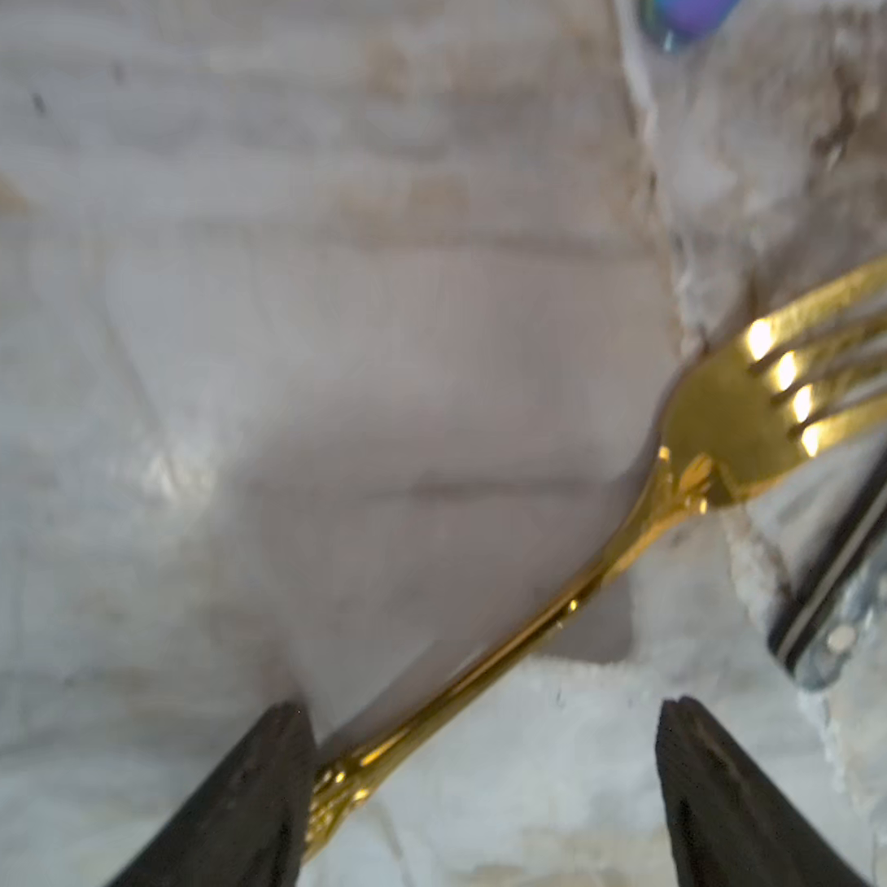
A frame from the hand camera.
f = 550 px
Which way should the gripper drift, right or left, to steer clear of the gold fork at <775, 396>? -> Left.
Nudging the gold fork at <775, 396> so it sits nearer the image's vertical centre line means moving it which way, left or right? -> Left.
